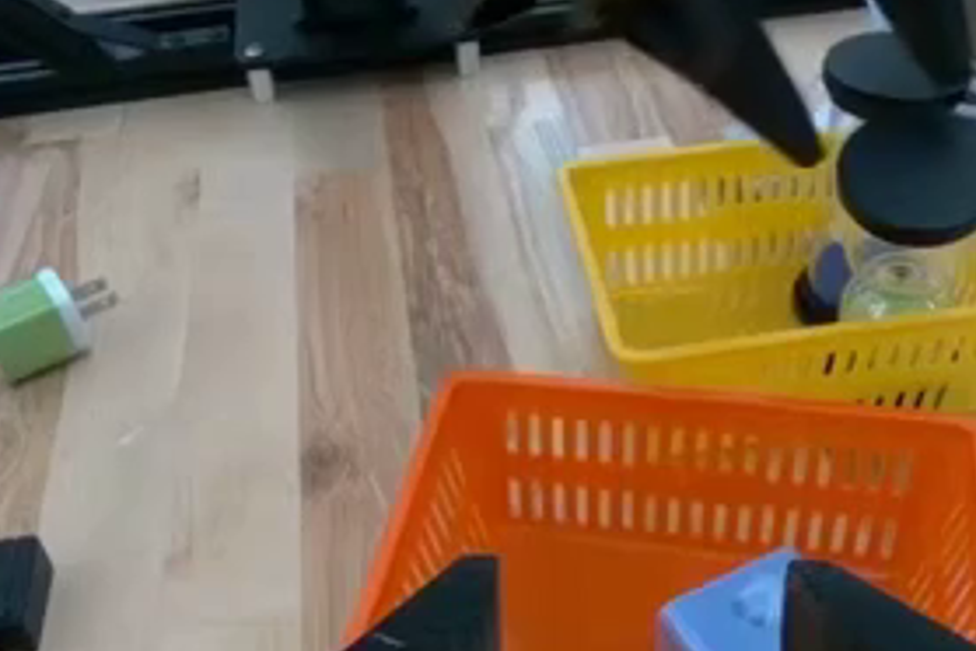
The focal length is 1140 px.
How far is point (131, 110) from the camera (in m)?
0.587
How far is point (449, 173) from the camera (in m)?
0.526
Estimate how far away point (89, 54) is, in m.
0.578
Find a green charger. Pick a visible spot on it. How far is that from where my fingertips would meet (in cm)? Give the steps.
Where the fingertips would meet: at (646, 609), depth ≈ 10.9 cm
Green charger: at (26, 316), depth ≈ 41.9 cm
Ahead = object depth - fingertip depth = 41.9 - 10.9 = 31.0 cm
Right of the fingertips ≈ -19.9 cm
Down from the fingertips ≈ -5.5 cm
Straight-line distance = sqrt(ahead^2 + right^2 + down^2) = sqrt(31.0^2 + (-19.9)^2 + (-5.5)^2) = 37.2 cm
